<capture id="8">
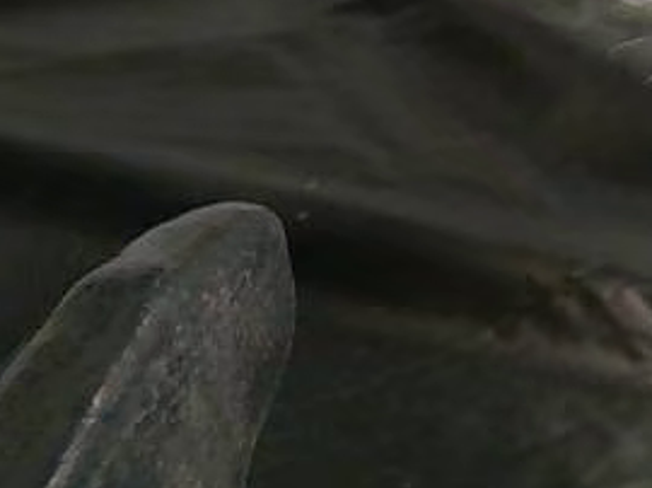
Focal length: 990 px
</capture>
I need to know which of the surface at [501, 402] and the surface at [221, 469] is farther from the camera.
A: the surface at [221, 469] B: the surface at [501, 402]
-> B
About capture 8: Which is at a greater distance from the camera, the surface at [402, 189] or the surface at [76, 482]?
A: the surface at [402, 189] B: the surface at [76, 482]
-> A
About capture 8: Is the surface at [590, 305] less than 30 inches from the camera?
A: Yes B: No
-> A
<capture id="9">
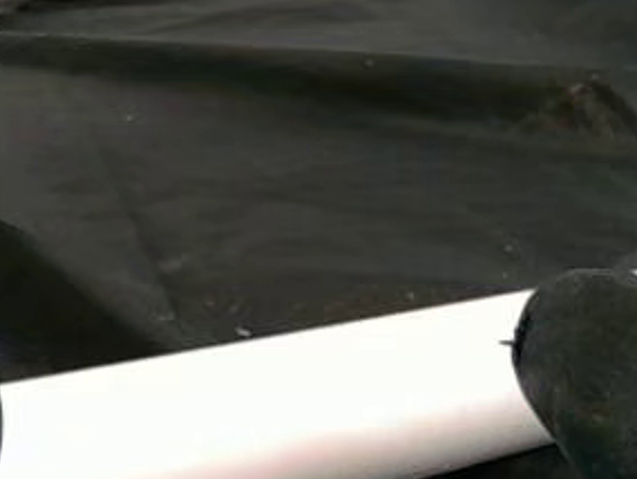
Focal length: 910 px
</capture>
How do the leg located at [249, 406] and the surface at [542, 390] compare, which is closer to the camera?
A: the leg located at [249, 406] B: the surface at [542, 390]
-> B
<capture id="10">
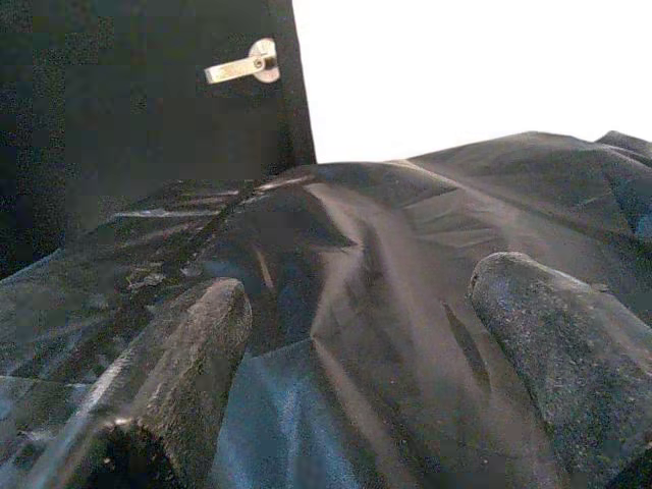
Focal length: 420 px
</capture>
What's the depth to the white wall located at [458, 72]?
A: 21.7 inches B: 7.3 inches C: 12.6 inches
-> A
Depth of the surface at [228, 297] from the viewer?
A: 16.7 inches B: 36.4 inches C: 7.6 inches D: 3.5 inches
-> D
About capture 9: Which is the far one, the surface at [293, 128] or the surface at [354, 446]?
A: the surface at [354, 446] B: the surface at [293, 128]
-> B
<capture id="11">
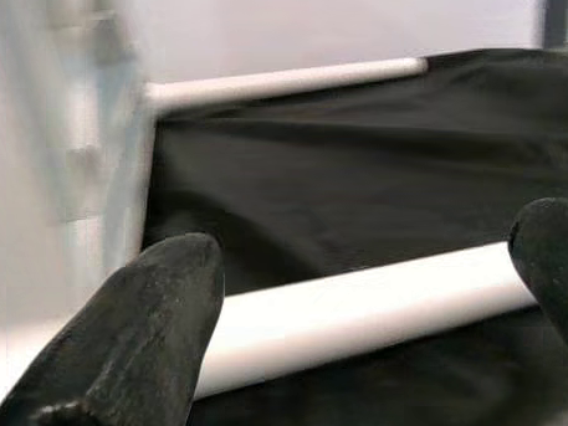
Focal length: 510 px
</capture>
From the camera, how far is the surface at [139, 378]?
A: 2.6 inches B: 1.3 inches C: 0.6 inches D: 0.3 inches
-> A
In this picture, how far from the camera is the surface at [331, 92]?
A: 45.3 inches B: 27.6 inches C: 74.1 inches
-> B
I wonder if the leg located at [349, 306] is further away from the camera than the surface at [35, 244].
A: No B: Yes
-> B
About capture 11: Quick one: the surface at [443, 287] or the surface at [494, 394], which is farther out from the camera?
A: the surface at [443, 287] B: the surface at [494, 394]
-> A
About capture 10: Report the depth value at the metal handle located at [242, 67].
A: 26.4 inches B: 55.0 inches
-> A
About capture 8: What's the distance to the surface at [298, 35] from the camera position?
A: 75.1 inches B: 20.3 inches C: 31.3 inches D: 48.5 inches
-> B
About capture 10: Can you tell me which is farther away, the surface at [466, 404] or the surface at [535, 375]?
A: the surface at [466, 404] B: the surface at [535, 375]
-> A
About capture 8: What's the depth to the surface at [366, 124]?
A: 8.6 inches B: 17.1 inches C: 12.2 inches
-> B
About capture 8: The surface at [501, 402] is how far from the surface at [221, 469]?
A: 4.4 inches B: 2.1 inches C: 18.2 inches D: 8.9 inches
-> D
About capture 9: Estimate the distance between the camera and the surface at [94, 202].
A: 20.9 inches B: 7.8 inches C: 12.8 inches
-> C
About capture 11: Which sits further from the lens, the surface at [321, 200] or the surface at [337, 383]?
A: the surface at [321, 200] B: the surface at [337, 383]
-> A
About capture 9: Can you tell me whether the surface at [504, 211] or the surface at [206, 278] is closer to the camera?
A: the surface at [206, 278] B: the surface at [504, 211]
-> A
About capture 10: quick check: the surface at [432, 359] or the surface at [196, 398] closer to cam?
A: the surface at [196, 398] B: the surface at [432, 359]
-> A
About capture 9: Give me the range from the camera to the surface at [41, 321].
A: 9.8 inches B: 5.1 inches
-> A
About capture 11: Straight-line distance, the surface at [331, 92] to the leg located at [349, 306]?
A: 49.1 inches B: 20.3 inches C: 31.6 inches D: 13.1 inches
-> B
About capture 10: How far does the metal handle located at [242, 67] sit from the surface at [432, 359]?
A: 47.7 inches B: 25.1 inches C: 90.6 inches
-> B
